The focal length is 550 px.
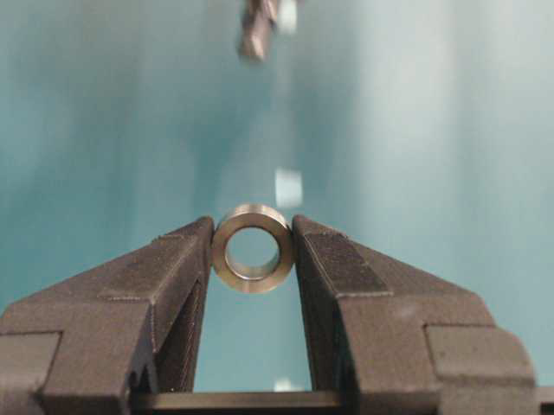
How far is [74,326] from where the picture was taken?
2.96 inches

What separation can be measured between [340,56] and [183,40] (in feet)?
0.231

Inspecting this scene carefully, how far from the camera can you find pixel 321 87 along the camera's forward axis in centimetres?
24.1

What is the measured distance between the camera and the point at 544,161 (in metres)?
0.235

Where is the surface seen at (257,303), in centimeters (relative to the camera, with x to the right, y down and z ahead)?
(-0.4, 3.9, 21.7)

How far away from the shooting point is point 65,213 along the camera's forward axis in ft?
0.746

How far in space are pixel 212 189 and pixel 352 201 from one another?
0.058 meters

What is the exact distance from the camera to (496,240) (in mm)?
226

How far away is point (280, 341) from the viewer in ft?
0.695

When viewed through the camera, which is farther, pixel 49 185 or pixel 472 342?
pixel 49 185

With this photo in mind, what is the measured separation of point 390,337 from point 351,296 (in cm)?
1.1

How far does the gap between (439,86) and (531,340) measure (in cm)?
11.3

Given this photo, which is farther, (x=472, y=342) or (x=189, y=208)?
(x=189, y=208)

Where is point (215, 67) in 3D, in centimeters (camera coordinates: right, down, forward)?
(-2.3, -6.0, 24.2)

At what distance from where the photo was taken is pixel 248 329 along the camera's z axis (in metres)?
0.213

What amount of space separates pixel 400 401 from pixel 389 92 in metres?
0.195

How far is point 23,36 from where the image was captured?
0.802 feet

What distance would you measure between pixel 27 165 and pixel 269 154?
10.2cm

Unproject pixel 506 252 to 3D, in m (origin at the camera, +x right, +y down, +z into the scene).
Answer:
(0.098, 0.020, 0.225)

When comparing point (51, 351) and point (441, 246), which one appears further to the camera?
point (441, 246)

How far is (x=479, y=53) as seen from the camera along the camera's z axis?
24.8 centimetres
